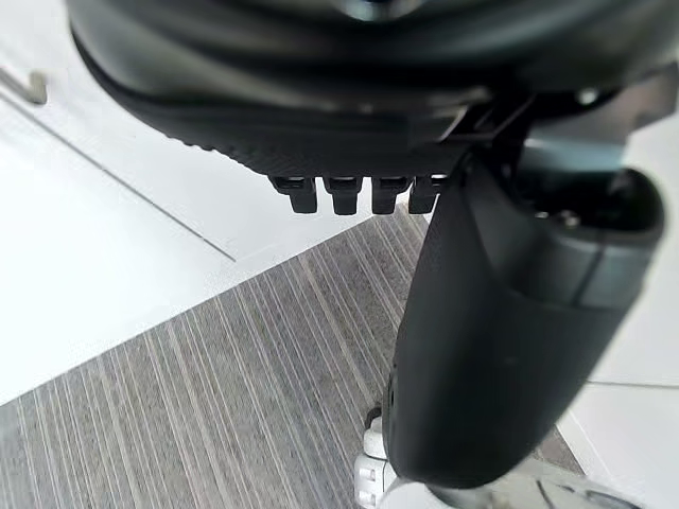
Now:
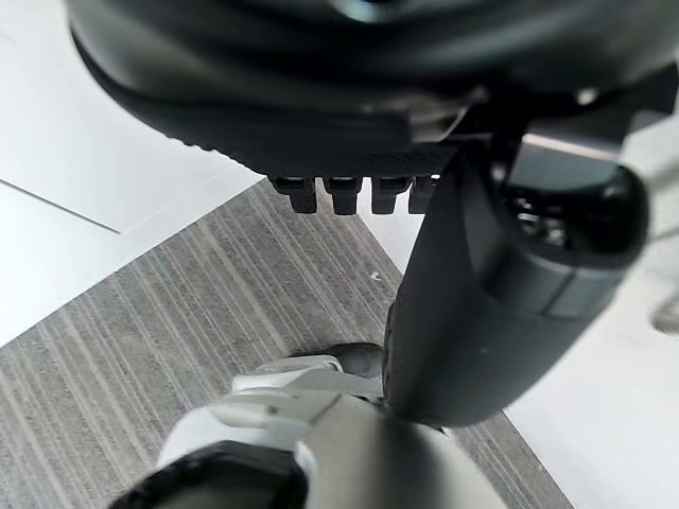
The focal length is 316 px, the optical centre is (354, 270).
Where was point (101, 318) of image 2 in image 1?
[201, 335]
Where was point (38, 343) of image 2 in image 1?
[142, 350]
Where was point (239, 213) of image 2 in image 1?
[337, 252]
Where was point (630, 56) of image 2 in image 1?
on the gripper
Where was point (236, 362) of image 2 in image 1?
[318, 400]
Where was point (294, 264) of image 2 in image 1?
[385, 308]
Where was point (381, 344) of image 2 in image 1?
hidden
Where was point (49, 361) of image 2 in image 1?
[149, 368]
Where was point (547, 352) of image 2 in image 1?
on the gripper
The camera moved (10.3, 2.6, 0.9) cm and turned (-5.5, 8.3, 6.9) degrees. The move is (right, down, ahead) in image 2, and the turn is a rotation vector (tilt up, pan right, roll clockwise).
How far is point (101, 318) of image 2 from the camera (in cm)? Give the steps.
In image 1: (201, 335)
Lens distortion: small
With the camera's turn undone = (201, 335) rotated by (5.5, -8.3, -6.9) degrees = (152, 330)
Disparity in x = 152 − 101 = 51 px
Pixels from centre = 152 − 354 = -202 px
Depth = (focal length × move right − pixels from centre × move ahead) ÷ disparity = (316 × 10.3 − (-202) × 0.9) ÷ 51 = (3254.8 − (-181.8)) ÷ 51 = 3436.6 ÷ 51 = 67.4 cm
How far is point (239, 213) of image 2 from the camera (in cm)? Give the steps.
In image 1: (337, 252)
Lens distortion: small
With the camera's turn undone = (337, 252) rotated by (5.5, -8.3, -6.9) degrees = (286, 226)
Disparity in x = 286 − 239 = 47 px
Pixels from centre = 286 − 354 = -68 px
Depth = (focal length × move right − pixels from centre × move ahead) ÷ disparity = (316 × 10.3 − (-68) × 0.9) ÷ 47 = (3254.8 − (-61.2)) ÷ 47 = 3316 ÷ 47 = 70.6 cm
